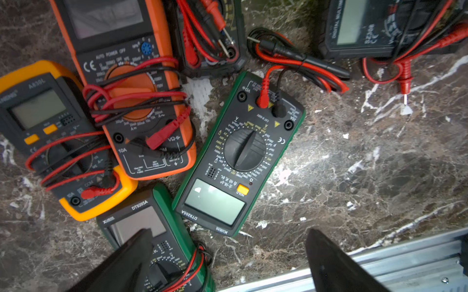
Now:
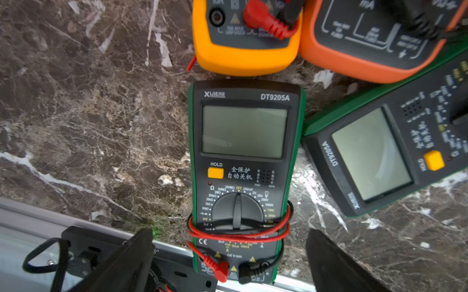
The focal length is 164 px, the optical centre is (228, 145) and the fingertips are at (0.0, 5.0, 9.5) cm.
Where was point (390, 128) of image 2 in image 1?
[210, 184]
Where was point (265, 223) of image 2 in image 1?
[182, 270]
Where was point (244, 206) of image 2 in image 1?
[166, 267]
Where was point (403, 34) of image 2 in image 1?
[168, 157]
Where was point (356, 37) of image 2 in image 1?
[149, 168]
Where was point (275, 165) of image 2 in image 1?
[165, 236]
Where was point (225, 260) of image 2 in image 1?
out of view
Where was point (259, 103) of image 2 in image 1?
[134, 211]
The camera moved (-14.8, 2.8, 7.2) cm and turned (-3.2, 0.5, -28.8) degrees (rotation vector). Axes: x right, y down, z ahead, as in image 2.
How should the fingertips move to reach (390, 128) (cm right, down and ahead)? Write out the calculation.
Match in image 1: (210, 184)
Lens distortion: small
With the camera's turn undone = (210, 184) rotated by (3.2, -0.5, 28.8) degrees = (195, 161)
Disparity in x = 195 - 390 = -195 px
Pixels from centre = 195 - 228 = -33 px
Depth = (focal length * move right - pixels from centre * move ahead) / disparity = (164 * (-14.8) - (-33) * 7.2) / (-195) = (-2427.2 - (-237.6)) / (-195) = -2189.6 / (-195) = 11.2 cm
Right of the camera = (x - centre x) * depth / focal length = (390 - 228) * 11.2 / 164 = 11.1 cm
Down from the camera = (y - centre y) * depth / focal length = (128 - 145) * 11.2 / 164 = -1.2 cm
From the fingertips = (right, down, depth) - fingertips = (11.1, -1.2, 11.2) - (0.0, 5.0, 9.5) = (11.1, -6.2, 1.7) cm
Between the fingers? no
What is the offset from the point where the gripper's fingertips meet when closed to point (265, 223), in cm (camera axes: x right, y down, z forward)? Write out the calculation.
Match in image 1: (182, 270)
Lens distortion: small
With the camera's turn undone = (182, 270) rotated by (3.2, -0.5, 28.8) degrees = (131, 221)
Disparity in x = 131 - 265 = -134 px
Pixels from centre = 131 - 228 = -97 px
Depth = (focal length * move right - pixels from centre * move ahead) / disparity = (164 * (-14.8) - (-97) * 7.2) / (-134) = (-2427.2 - (-698.4)) / (-134) = -1728.8 / (-134) = 12.9 cm
Right of the camera: about 2.9 cm
Down from the camera: about 5.7 cm
From the fingertips = (right, down, depth) - fingertips = (2.9, 5.7, 12.9) - (0.0, 5.0, 9.5) = (2.9, 0.7, 3.4) cm
Between the fingers? no
